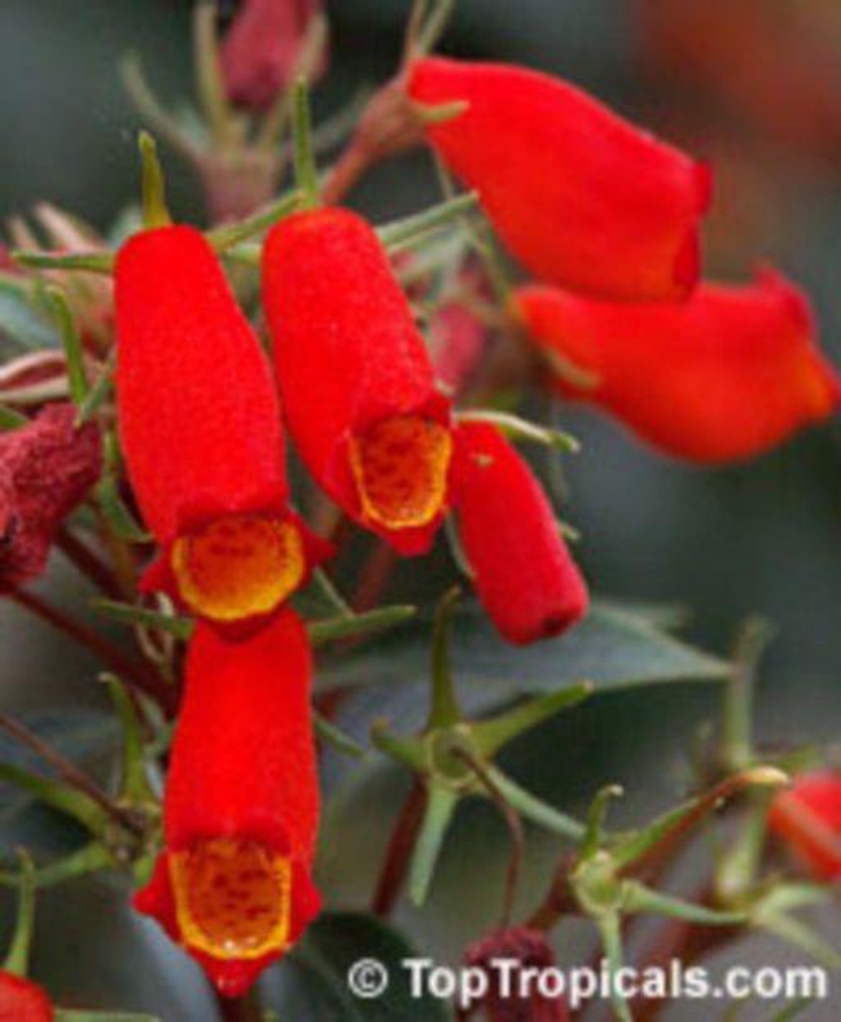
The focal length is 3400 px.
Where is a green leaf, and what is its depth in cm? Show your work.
Location: (539, 662)
Edge pixels: (326, 666), (726, 662)
Apparent size = sqrt((726 - 326)^2 + (666 - 662)^2) = 400 px
Physical size: about 2.8 cm
Distance from the camera = focal length * physical size / apparent size = 3400 * 2.8 / 400 = 23.8 cm
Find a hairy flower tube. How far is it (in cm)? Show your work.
Location: (204, 434)
Edge pixels: (155, 230), (247, 631)
Apparent size = sqrt((247 - 155)^2 + (631 - 230)^2) = 411 px
Physical size: about 2.3 cm
Distance from the camera = focal length * physical size / apparent size = 3400 * 2.3 / 411 = 19.0 cm
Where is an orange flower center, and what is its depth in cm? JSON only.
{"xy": [238, 566], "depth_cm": 19.2}
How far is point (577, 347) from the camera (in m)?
0.26
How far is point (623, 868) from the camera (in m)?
0.21
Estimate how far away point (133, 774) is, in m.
0.21
